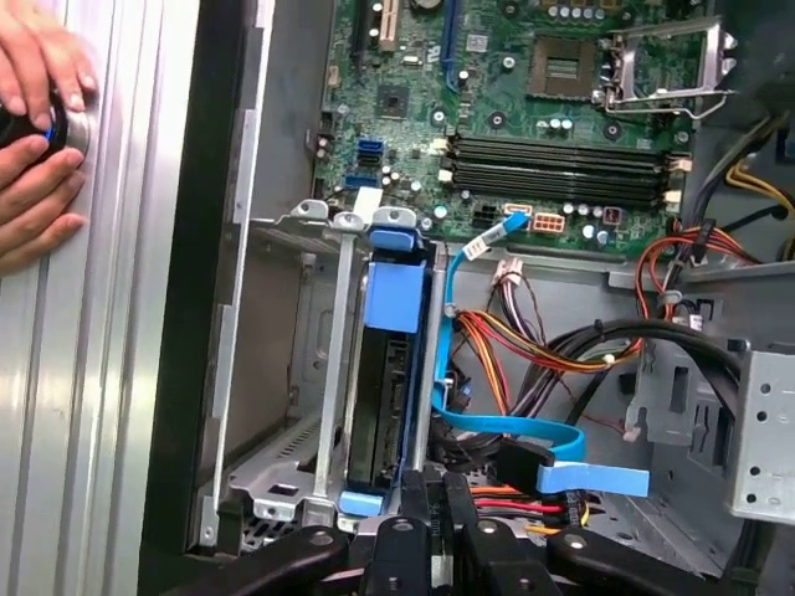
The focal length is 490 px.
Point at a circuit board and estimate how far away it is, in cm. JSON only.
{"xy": [456, 75], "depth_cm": 33.1}
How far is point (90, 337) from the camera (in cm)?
38.0
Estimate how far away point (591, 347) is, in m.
0.286
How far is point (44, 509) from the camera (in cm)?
38.4
